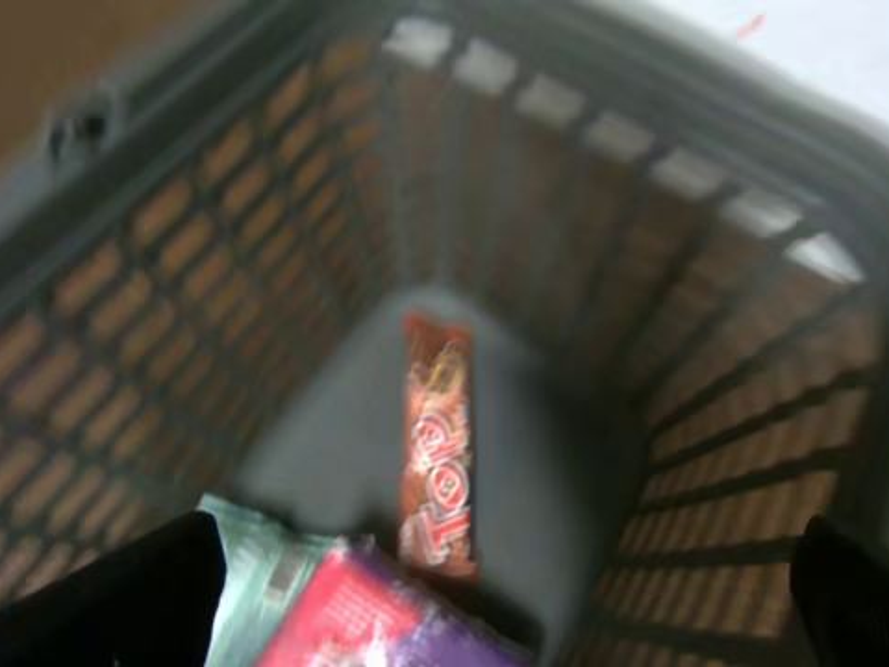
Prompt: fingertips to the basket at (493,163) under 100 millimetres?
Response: No

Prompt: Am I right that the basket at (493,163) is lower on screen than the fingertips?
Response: No

